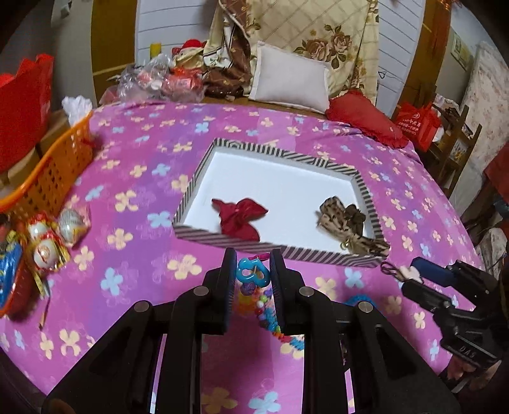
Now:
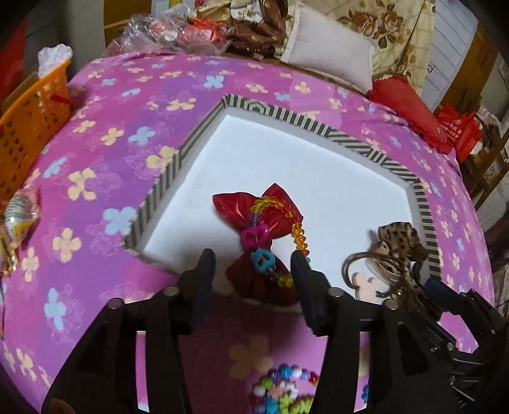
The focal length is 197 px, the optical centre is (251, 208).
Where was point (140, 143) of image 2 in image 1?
[162, 174]
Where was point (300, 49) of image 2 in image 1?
[264, 85]
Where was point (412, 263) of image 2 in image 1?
[354, 225]
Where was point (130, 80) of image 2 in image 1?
[137, 128]
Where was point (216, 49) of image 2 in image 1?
[196, 96]
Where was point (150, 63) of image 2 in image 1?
[146, 112]
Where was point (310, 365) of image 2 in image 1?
hidden
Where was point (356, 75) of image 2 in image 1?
[313, 99]
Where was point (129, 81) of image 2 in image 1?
[136, 129]
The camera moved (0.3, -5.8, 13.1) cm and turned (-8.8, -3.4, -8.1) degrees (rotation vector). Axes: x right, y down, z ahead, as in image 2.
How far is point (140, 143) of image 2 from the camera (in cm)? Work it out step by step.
Match in image 1: (162, 174)
Lens distortion: too large to triangulate
Estimated depth: about 21.3 cm
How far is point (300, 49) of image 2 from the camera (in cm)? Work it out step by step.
Match in image 1: (264, 85)
Lens distortion: too large to triangulate
Estimated depth: about 55.0 cm
